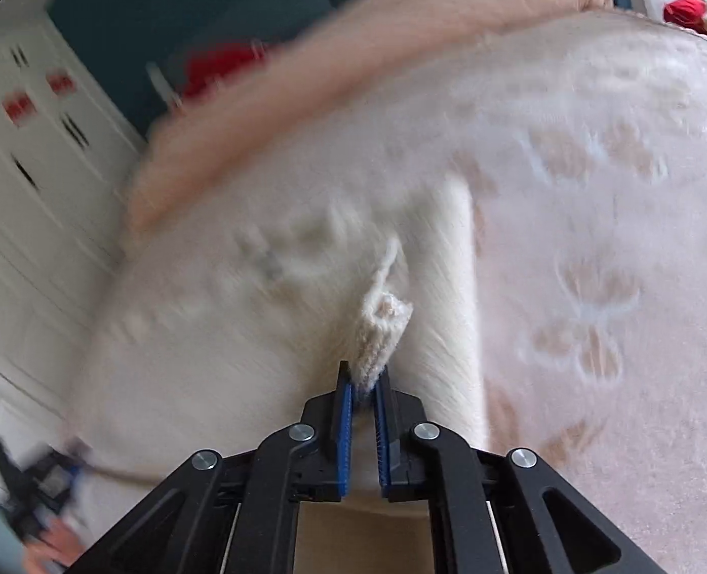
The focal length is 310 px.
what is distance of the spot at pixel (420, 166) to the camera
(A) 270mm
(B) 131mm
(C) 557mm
A

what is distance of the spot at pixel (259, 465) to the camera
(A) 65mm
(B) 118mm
A

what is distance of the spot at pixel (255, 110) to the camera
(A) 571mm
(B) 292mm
A

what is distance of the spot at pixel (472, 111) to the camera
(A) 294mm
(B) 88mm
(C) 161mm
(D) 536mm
A

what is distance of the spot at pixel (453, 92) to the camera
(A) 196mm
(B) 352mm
B

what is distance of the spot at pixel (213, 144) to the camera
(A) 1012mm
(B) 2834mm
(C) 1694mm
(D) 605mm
D

